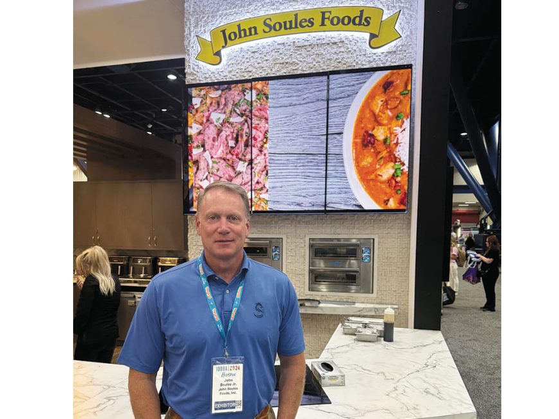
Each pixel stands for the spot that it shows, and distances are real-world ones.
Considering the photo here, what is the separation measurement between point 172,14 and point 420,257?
344 cm

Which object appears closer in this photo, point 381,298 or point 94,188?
point 381,298

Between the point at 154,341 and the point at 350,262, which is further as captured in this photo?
the point at 350,262

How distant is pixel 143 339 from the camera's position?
4.22 feet

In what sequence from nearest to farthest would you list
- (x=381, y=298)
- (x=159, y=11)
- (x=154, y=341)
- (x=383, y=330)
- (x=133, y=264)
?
(x=154, y=341) → (x=383, y=330) → (x=381, y=298) → (x=159, y=11) → (x=133, y=264)

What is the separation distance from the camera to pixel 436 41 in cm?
282

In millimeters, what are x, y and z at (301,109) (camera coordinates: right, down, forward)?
(197, -885, 3088)

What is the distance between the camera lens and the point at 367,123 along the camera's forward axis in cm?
295

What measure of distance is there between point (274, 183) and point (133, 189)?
3.76m

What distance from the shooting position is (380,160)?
9.67 feet

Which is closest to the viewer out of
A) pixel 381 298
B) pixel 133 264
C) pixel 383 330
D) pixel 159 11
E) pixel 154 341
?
pixel 154 341

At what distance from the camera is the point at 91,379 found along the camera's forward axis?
1.96m

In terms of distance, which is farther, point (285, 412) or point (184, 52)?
point (184, 52)

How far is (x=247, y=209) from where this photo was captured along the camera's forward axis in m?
1.44

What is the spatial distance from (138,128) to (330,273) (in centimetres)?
659

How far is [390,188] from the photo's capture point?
294cm

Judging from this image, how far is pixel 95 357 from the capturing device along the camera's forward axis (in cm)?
322

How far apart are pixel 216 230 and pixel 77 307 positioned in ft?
8.39

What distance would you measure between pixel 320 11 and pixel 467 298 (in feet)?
25.7

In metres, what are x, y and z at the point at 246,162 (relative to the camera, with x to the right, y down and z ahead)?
(-0.30, -0.44, 3.23)

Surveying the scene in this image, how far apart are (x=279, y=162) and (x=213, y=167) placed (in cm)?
65

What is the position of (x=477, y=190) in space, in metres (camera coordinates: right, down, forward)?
(7.40, -0.71, 12.87)

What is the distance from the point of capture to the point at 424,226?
112 inches
